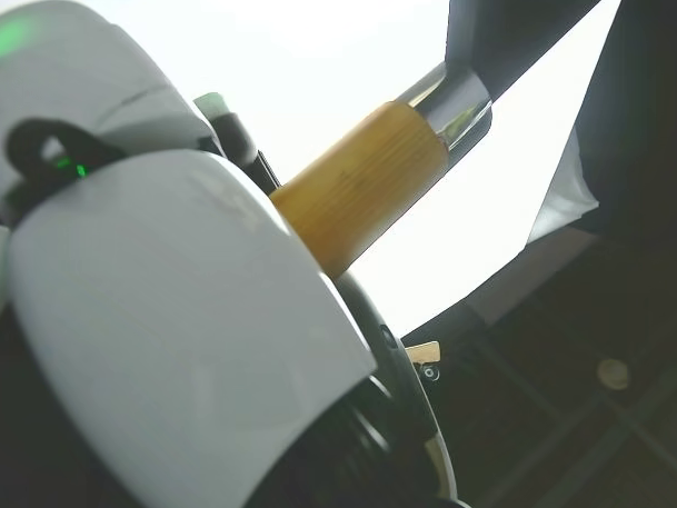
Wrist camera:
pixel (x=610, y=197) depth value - 2.1 feet.
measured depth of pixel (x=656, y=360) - 5.4 feet.
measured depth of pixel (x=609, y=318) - 5.9 feet.
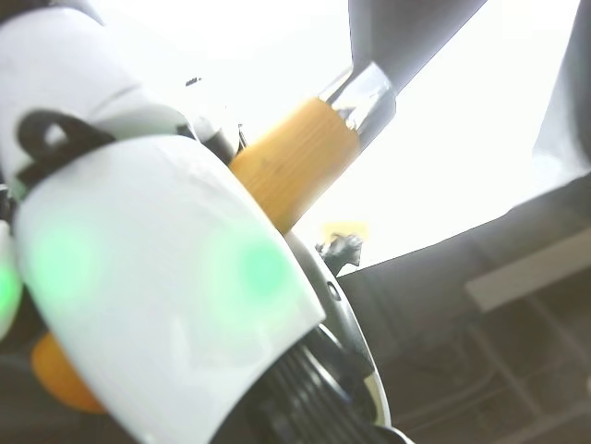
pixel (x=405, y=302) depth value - 6.3 feet.
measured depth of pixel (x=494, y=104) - 1.5 feet.
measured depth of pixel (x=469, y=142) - 1.6 feet.
